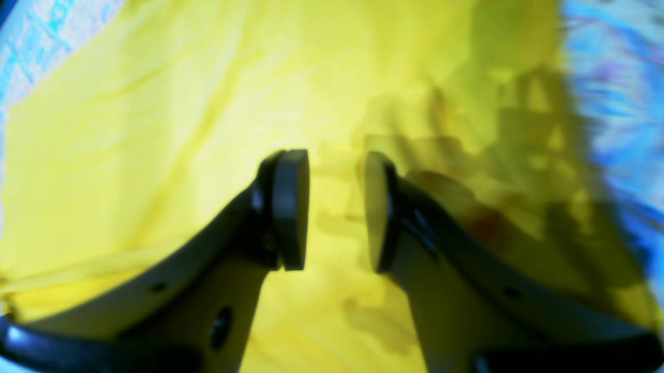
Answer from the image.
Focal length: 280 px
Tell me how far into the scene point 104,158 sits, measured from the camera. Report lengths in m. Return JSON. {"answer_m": 0.294}
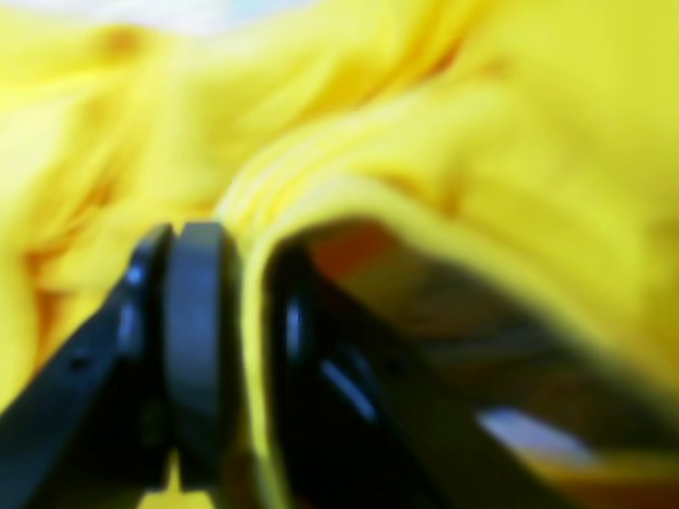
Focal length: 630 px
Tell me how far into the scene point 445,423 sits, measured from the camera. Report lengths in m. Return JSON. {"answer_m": 0.073}
